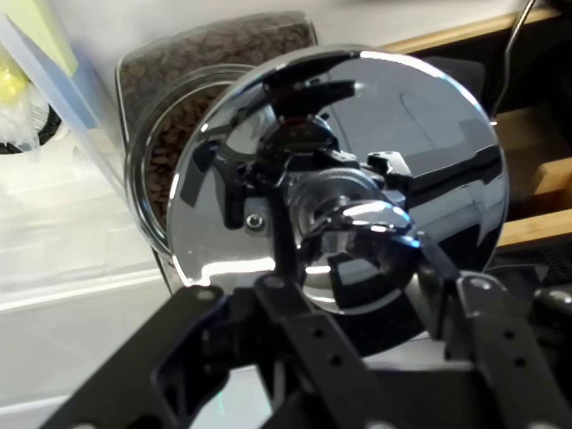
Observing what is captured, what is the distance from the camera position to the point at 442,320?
5.39 inches

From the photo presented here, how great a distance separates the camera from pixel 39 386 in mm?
424

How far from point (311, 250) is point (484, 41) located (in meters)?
0.320

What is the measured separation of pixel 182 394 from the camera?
0.099 metres

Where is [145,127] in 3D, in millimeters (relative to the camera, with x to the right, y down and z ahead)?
(-82, -51, 265)

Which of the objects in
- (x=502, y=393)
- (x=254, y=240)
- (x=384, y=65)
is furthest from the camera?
(x=254, y=240)

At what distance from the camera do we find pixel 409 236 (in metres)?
0.153

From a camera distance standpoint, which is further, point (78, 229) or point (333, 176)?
point (78, 229)

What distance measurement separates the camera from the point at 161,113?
10.31 inches

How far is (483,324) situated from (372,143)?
8.2 centimetres

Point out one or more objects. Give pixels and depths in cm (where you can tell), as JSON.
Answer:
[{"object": "silver lid", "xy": [443, 121], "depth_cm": 16.5}, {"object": "glass container", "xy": [219, 54]}]

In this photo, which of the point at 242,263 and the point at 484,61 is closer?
the point at 242,263

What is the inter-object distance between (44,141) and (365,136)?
33.3cm

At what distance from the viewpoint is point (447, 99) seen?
6.37 inches

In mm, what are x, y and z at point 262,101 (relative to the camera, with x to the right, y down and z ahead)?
(-8, -38, 156)

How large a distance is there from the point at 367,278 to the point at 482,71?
272 mm

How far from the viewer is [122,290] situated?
0.461 metres

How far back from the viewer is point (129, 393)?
0.277 feet
